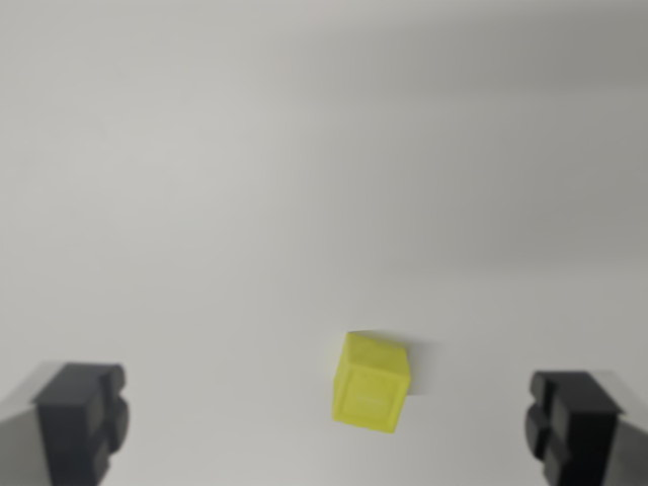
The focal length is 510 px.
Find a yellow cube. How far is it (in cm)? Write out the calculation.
Position in the image: (372, 379)
Opposite edges: (361, 425), (382, 340)
Span in pixels = √((382 − 361)² + (425 − 340)²) = 88 px
True span ≈ 7.6 cm
Depth = focal length × true span ÷ span in pixels = 510 × 7.6 ÷ 88 = 44.0 cm
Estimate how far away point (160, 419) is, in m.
0.50
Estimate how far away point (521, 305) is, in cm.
45.2
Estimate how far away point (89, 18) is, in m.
0.40
